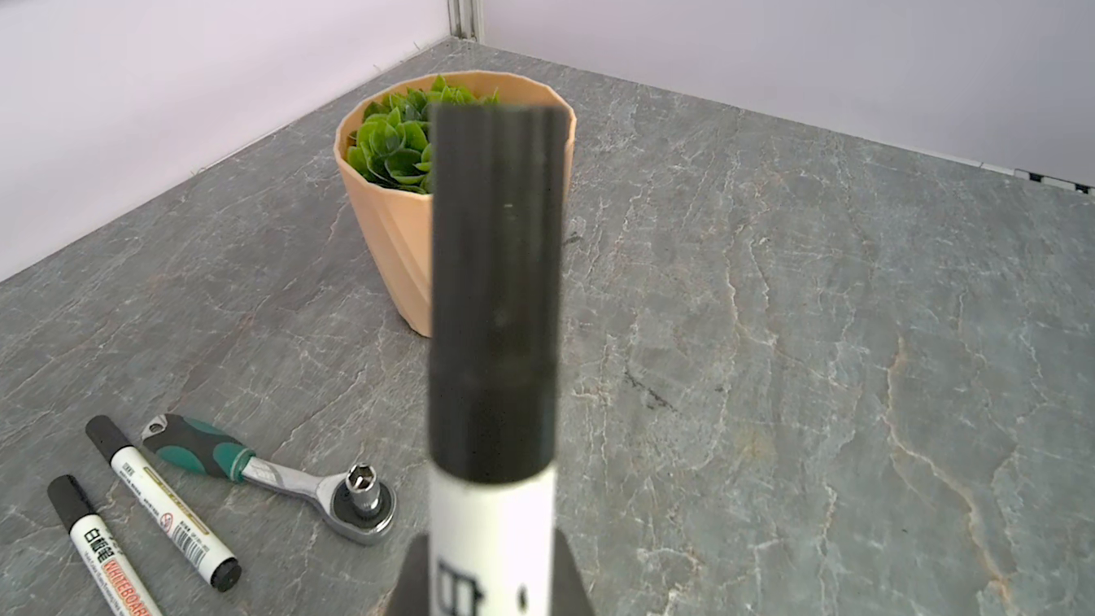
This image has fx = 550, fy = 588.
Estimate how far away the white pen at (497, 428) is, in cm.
5.2
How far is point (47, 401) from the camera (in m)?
0.347
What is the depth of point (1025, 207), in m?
0.412
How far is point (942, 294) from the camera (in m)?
0.356
